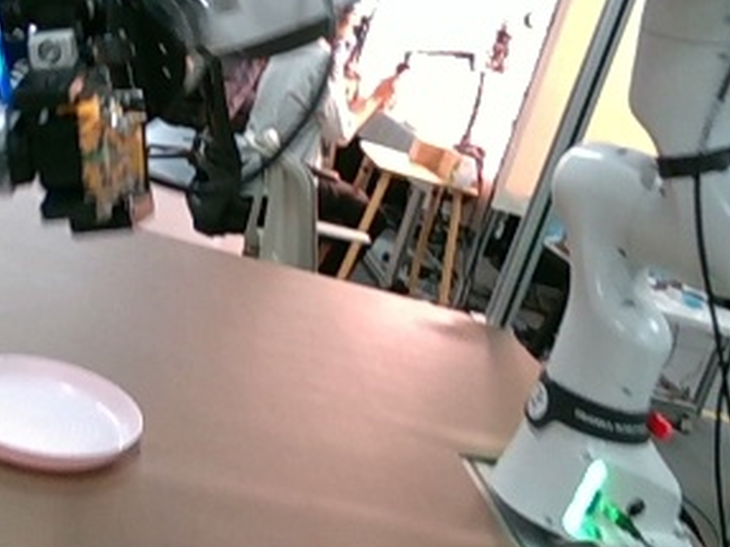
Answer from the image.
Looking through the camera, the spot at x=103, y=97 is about 509 mm away.
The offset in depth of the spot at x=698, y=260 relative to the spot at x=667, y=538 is -208 mm.
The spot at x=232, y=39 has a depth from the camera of 565 mm.
